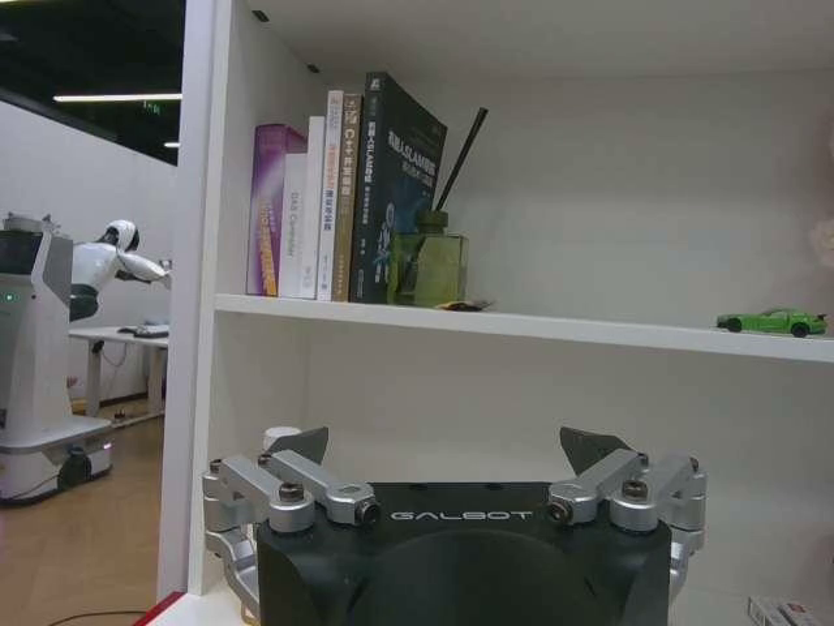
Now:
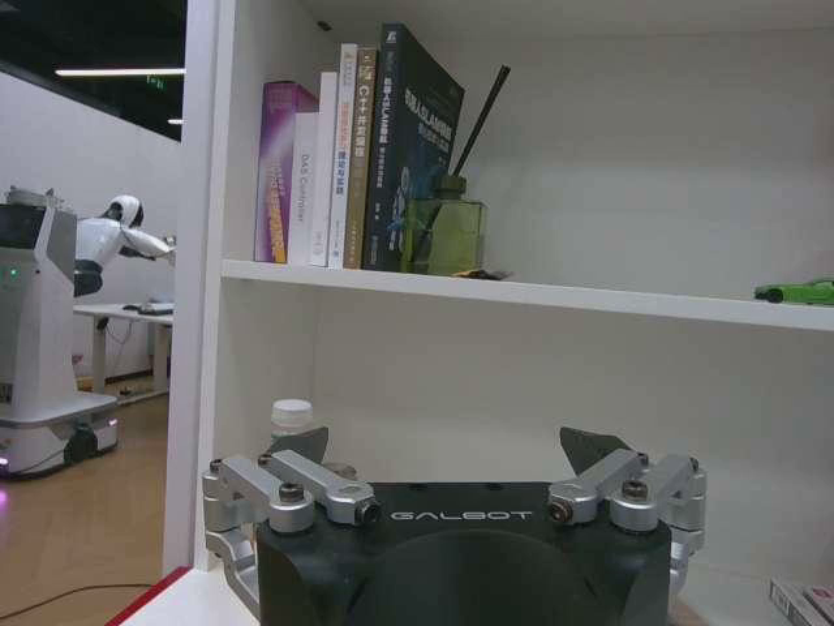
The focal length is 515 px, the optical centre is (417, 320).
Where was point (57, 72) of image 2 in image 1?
[56, 98]
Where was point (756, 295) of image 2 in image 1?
[717, 324]
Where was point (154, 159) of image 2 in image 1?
[150, 183]
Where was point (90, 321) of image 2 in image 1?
[85, 345]
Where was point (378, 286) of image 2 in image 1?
[364, 318]
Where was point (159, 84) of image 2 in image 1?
[156, 109]
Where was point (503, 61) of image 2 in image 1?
[482, 104]
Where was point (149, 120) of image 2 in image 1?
[145, 144]
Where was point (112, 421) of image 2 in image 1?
[106, 445]
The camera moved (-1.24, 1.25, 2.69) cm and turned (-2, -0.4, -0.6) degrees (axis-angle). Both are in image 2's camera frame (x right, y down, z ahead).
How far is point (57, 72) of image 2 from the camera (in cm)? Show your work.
Match in image 1: (56, 98)
Lens distortion: small
Corrected for the turn = (56, 98) rotated by (2, 0.4, 0.6) degrees = (58, 74)
Parallax in y = 74 - 72 = 2 px, too small to triangulate
Depth by eye ≈ 577.0 cm
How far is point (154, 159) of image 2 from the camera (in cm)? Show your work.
Match in image 1: (150, 183)
Lens distortion: small
Corrected for the turn = (150, 183) rotated by (2, 0.4, 0.6) degrees = (153, 161)
Parallax in y = 161 - 159 = 2 px, too small to triangulate
Depth by eye ≈ 433.4 cm
